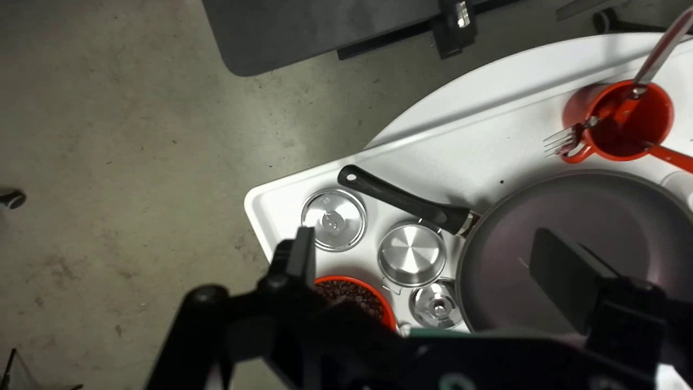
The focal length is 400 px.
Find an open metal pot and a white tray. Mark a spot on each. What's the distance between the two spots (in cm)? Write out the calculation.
Open metal pot: at (413, 254), depth: about 59.8 cm
White tray: at (465, 130), depth: about 54.8 cm
Gap in the image plane: about 19.0 cm
Depth gap = 59.8 - 54.8 = 5.0 cm
Straight-line distance = sqrt(gap in the image plane^2 + depth gap^2) = sqrt(19.0^2 + 5.0^2) = 19.6 cm
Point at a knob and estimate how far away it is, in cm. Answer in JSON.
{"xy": [438, 308], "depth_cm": 61.4}
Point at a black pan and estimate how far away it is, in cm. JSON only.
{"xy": [503, 233], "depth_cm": 57.6}
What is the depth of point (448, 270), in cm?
60.5
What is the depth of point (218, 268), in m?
1.564
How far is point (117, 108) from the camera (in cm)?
140.7
